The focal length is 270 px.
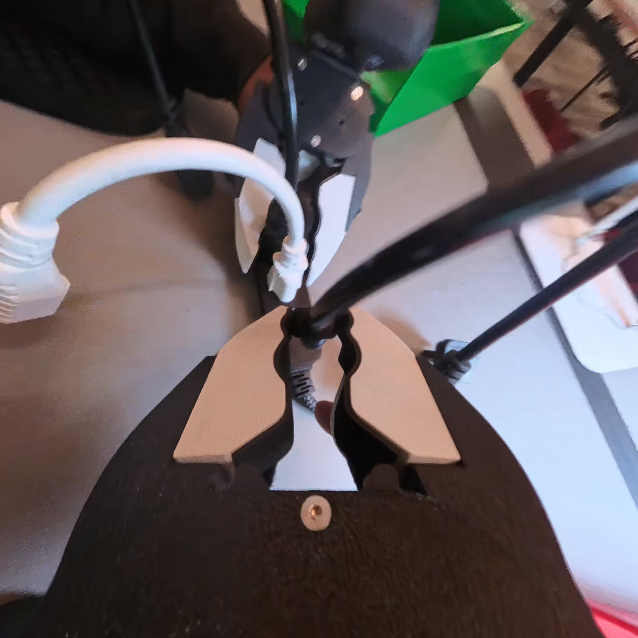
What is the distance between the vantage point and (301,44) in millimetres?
167

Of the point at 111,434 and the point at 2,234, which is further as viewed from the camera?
the point at 111,434

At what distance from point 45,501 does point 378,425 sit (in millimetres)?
207

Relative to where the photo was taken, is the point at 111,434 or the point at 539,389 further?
the point at 539,389

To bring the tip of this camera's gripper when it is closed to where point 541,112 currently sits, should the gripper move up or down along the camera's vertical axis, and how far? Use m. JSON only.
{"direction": "up", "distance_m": 1.284}

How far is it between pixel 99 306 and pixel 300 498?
0.217 m

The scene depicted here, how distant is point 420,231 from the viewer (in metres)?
0.069

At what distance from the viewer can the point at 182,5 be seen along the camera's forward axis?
209 mm

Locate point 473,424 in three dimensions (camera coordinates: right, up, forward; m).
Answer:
(0.040, -0.027, 0.069)

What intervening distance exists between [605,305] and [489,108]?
380 mm

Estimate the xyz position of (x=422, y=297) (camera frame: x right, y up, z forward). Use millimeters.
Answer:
(109, 23, 283)

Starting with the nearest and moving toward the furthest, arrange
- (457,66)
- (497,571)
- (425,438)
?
(497,571)
(425,438)
(457,66)

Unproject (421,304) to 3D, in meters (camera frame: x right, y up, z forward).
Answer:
(0.108, 0.015, 0.280)

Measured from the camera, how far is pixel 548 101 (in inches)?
64.68

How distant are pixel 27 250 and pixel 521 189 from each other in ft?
0.475

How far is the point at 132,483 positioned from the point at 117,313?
7.15 inches

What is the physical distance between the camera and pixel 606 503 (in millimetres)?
261

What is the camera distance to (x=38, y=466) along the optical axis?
0.517 ft

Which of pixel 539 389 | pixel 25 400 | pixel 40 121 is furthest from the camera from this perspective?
pixel 539 389

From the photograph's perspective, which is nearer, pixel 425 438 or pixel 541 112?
pixel 425 438

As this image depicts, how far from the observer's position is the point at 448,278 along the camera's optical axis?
0.996 feet

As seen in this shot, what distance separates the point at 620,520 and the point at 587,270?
0.296 metres

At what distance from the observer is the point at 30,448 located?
0.159 metres

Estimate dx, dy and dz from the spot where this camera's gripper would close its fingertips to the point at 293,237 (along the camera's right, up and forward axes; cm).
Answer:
(-1.4, 3.8, 0.8)

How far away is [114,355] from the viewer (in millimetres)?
187

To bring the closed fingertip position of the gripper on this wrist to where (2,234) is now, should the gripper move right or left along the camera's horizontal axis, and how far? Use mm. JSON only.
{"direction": "left", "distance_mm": 100}

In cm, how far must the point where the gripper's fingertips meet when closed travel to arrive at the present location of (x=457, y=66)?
39.0
